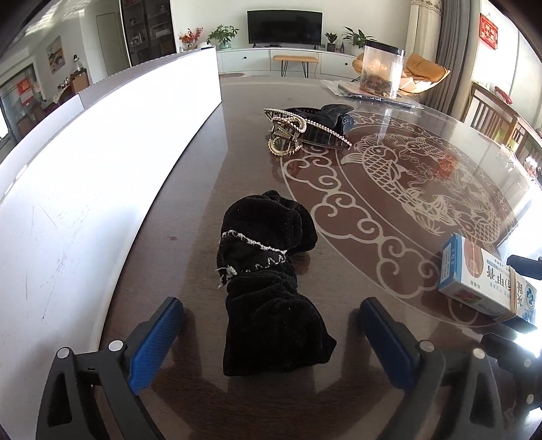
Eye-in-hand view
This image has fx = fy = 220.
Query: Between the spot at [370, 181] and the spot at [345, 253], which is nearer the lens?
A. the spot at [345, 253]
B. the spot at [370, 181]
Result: A
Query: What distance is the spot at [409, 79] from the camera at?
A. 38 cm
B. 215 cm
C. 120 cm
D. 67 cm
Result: C
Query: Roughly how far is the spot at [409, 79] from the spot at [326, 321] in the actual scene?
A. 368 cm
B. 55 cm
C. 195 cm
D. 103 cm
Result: C
